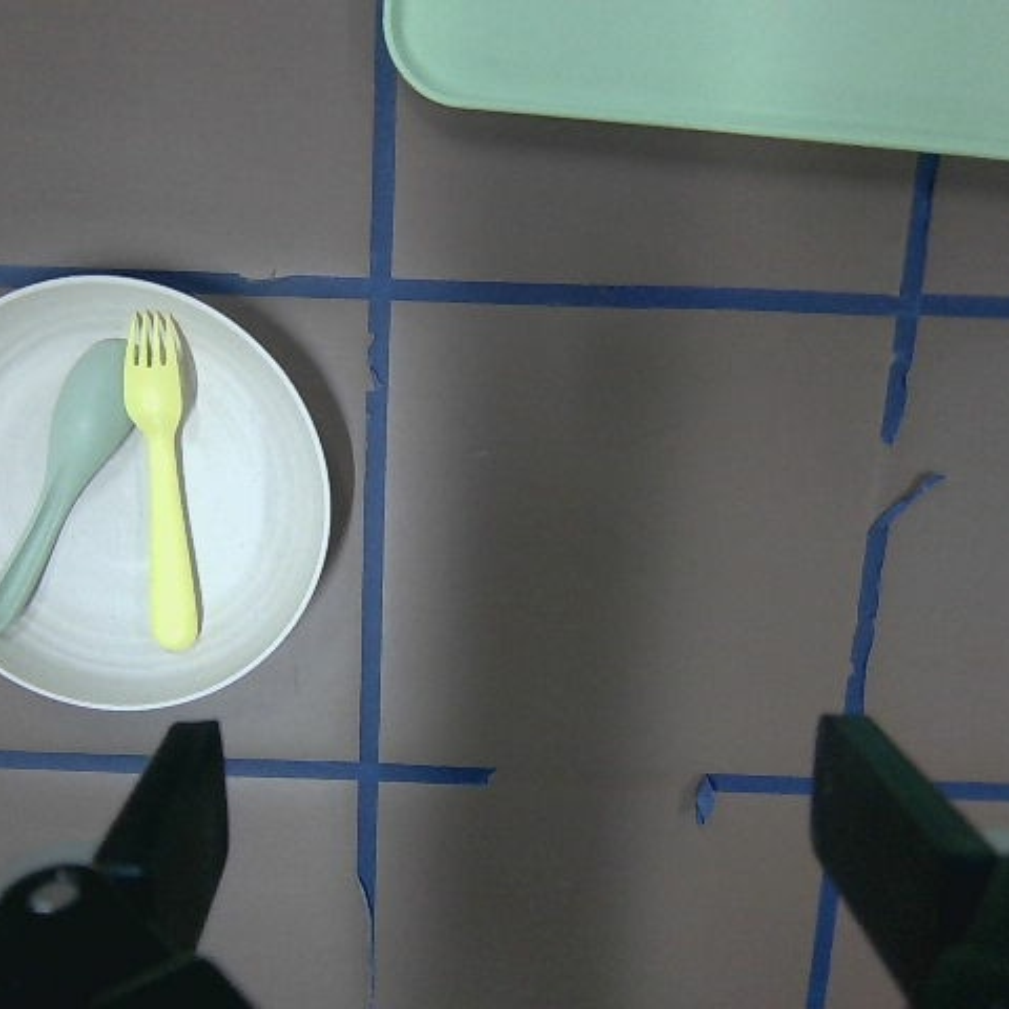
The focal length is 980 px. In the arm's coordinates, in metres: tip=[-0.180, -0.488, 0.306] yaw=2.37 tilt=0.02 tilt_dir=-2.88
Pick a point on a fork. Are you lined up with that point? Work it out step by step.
Fork: pixel (167, 507)
Spot straight below the gripper: (479, 458)
Gap right in the picture ≈ -0.146 m
Gap up in the picture ≈ -0.018 m
Picture right, in the arm's axes = (cos(yaw), sin(yaw)) = (cos(2.37), sin(2.37)) = (-0.717, 0.697)
Picture up, in the arm's axes = (-sin(yaw), cos(yaw)) = (-0.697, -0.717)
Move = gap right * picture right + gap up * picture up = -0.146 * (-0.717, 0.697) + (-0.018) * (-0.697, -0.717) = (0.117, -0.089) m
Target = tip + move = (-0.180, -0.488) + (0.117, -0.089) = (-0.063, -0.577) m
Length of the move = sqrt(0.117^2 + (-0.089)^2) = 0.147 m
Lined up (within 0.02 m)? 0.147 >= 0.02, so no
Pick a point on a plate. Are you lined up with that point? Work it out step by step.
Plate: pixel (263, 484)
Spot straight below the gripper: (479, 458)
Gap right in the picture ≈ -0.103 m
Gap up in the picture ≈ -0.009 m
Picture right, in the arm's axes = (cos(yaw), sin(yaw)) = (cos(2.37), sin(2.37)) = (-0.717, 0.697)
Picture up, in the arm's axes = (-sin(yaw), cos(yaw)) = (-0.697, -0.717)
Move = gap right * picture right + gap up * picture up = -0.103 * (-0.717, 0.697) + (-0.009) * (-0.697, -0.717) = (0.080, -0.065) m
Target = tip + move = (-0.180, -0.488) + (0.080, -0.065) = (-0.100, -0.553) m
Length of the move = sqrt(0.080^2 + (-0.065)^2) = 0.103 m
Lined up (within 0.02 m)? 0.103 >= 0.02, so no
